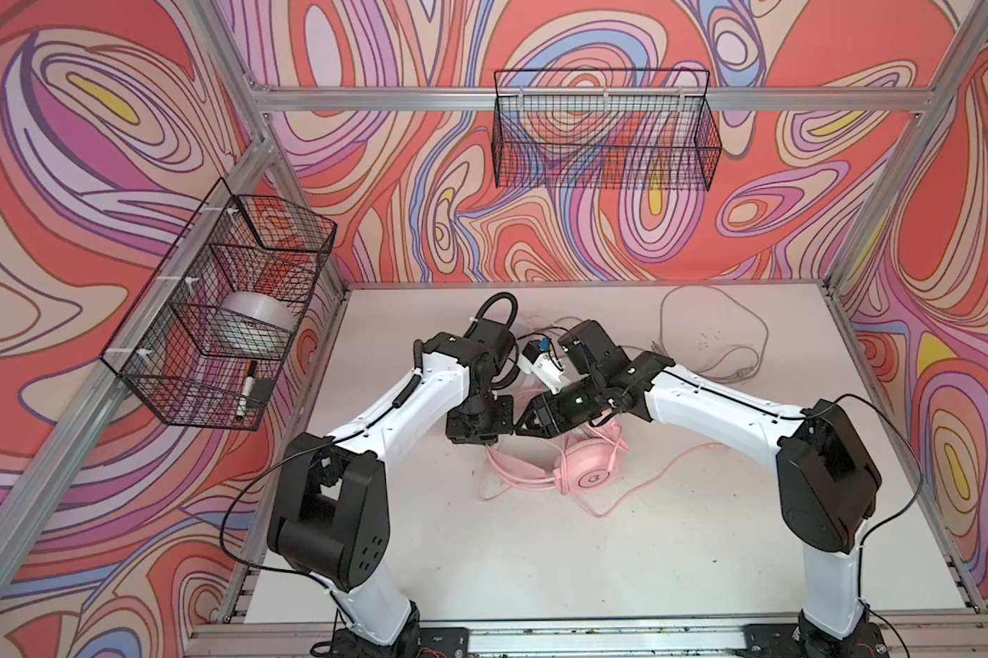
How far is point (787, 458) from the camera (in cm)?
49.2
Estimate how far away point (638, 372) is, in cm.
66.1
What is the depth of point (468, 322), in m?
0.755
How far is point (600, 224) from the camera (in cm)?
117.1
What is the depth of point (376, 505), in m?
0.472
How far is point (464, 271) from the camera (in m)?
1.252
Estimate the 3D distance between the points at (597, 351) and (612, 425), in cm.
18.2
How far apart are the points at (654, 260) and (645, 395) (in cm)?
67.2
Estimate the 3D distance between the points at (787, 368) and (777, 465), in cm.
64.4
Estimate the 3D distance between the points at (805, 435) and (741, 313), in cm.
70.1
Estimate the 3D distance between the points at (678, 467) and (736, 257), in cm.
55.5
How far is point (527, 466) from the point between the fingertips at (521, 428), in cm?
6.6
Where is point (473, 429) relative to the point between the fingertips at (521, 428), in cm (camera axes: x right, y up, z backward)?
-6.6, 1.1, 6.7
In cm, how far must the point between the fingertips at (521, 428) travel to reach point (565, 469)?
10.5
